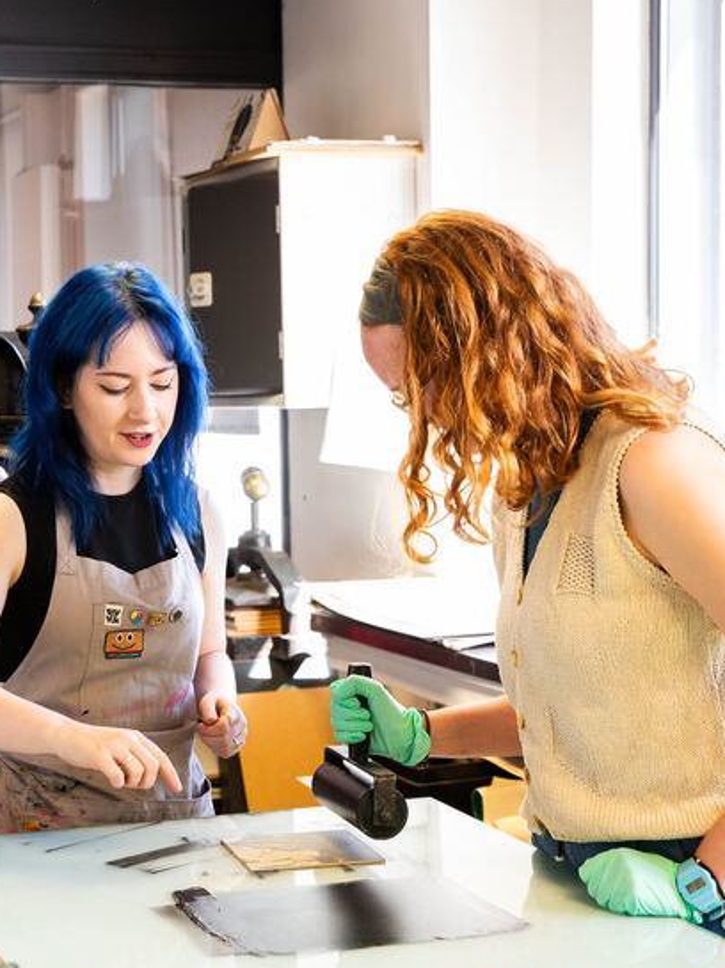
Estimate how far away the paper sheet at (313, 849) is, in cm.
164.3
